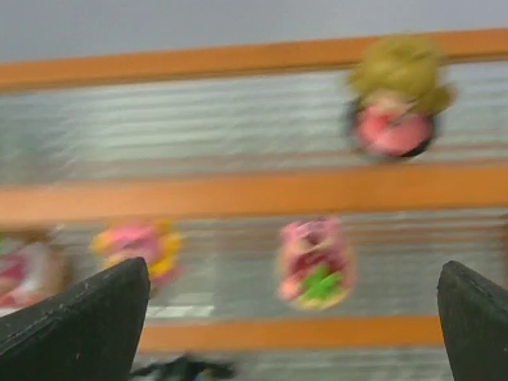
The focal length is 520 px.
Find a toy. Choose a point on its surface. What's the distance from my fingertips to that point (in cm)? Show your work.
Where the fingertips would meet: at (288, 272), depth ≈ 14.9 cm
Toy: at (392, 118), depth ≈ 23.1 cm
Forward = object depth − fingertip depth = 23.1 − 14.9 = 8.2 cm
Right of the fingertips ≈ 4.3 cm
Down from the fingertips ≈ -5.9 cm
Total distance = √(forward² + right² + down²) = √(8.2² + 4.3² + (-5.9)²) = 11.0 cm
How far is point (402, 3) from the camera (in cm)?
49.1
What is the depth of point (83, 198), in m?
0.254
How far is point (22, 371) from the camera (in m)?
0.087
